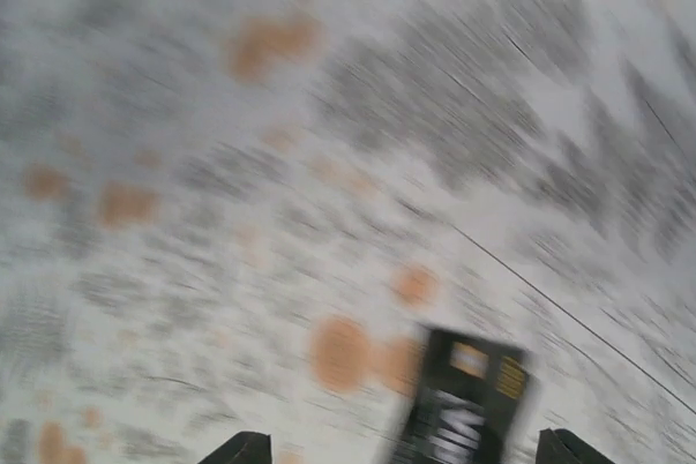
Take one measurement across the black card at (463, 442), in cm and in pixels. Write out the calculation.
Physical size ~ 4.8 cm
Endpoints: (404, 426), (502, 454)
Apparent size = sqrt((502 - 404)**2 + (454 - 426)**2) = 102 px
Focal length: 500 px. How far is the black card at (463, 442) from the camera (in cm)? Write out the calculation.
Distance from the camera = focal length * physical size / apparent size = 500 * 4.8 / 102 = 23.5 cm
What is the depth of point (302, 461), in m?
0.26
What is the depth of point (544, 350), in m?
0.21
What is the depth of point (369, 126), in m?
0.28
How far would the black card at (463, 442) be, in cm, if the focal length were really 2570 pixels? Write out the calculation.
Distance from the camera = focal length * physical size / apparent size = 2570 * 4.8 / 102 = 120.9 cm
